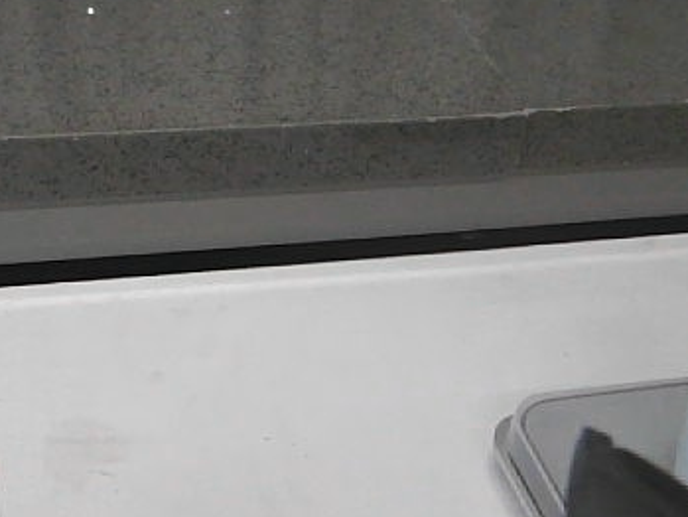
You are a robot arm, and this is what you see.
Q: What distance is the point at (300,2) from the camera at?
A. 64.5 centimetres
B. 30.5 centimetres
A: A
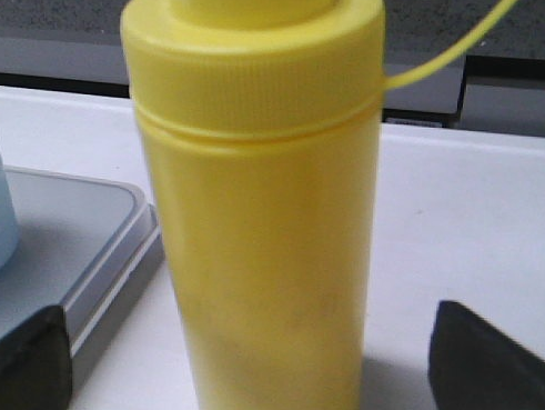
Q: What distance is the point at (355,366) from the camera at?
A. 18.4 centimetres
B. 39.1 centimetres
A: A
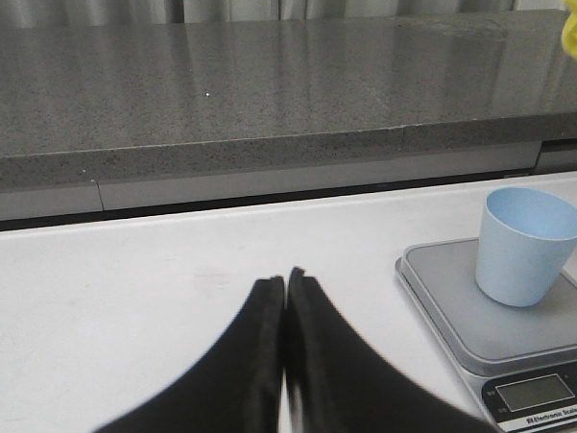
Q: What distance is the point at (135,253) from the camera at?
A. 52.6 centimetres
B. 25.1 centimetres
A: A
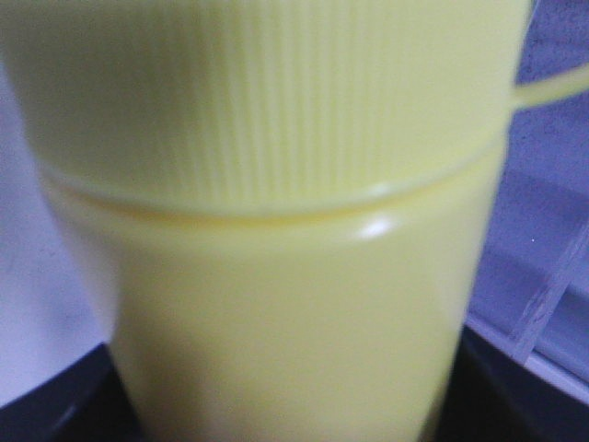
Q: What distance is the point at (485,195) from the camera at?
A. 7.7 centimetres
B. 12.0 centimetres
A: A
